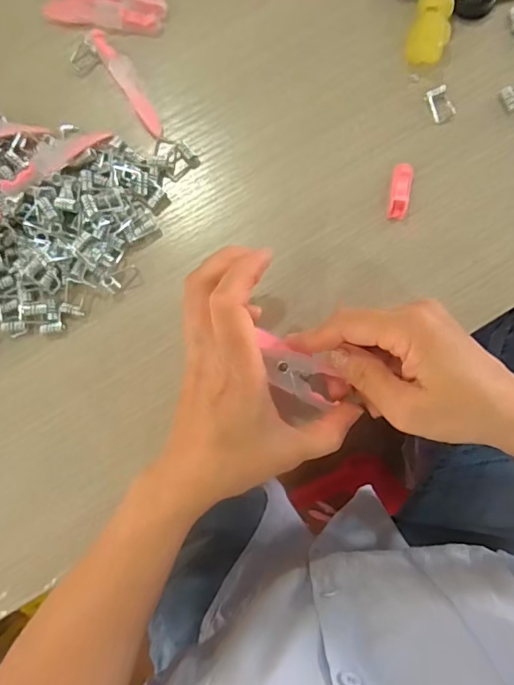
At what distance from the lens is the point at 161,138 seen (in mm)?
345

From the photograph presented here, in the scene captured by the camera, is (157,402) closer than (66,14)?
Yes

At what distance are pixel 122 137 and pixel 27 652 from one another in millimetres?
320

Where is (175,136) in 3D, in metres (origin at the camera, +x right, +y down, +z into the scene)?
(-0.053, -0.134, 0.344)

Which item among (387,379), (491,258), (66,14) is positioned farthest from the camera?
(66,14)

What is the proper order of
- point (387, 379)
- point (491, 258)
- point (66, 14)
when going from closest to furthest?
point (387, 379) < point (491, 258) < point (66, 14)

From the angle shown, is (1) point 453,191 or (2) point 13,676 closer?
(2) point 13,676

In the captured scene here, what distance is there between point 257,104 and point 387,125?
89 millimetres

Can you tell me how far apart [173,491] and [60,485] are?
10.1cm

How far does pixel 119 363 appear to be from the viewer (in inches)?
12.89

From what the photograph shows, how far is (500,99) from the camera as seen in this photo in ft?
1.081

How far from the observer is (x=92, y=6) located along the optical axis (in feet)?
1.178

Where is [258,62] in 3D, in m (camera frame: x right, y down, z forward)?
(0.003, -0.188, 0.355)

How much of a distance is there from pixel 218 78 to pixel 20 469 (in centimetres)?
28.9

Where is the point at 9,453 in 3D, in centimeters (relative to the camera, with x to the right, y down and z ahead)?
(-15.8, 7.2, 32.2)

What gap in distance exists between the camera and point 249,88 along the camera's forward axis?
0.352 m

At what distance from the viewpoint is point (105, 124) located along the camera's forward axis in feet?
1.169

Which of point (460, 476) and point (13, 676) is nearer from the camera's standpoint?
point (13, 676)

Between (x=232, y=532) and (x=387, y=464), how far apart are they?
0.589 metres

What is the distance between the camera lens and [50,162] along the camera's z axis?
1.094 feet

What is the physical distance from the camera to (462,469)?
1.288 feet

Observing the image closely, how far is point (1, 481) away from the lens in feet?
1.047

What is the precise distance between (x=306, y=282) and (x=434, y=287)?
8.3 cm
